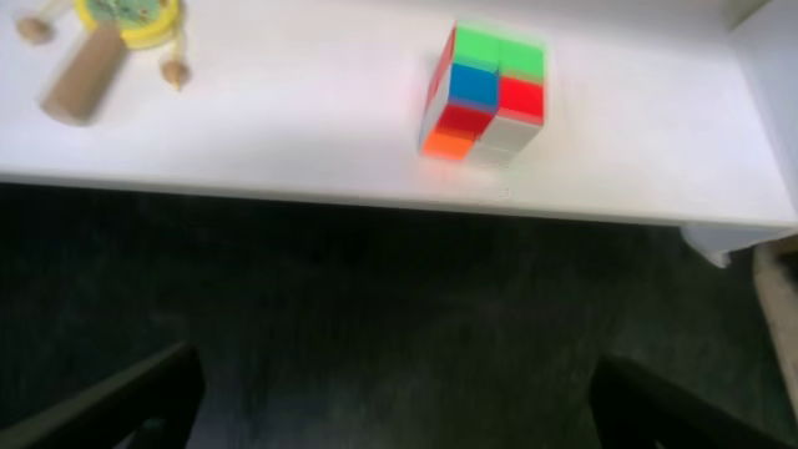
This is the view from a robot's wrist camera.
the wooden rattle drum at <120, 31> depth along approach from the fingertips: 16 cm
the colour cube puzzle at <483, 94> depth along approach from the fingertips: 12 cm
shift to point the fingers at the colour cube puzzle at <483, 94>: 4 cm to the right / 4 cm up
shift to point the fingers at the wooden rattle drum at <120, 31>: 15 cm to the left / 6 cm up
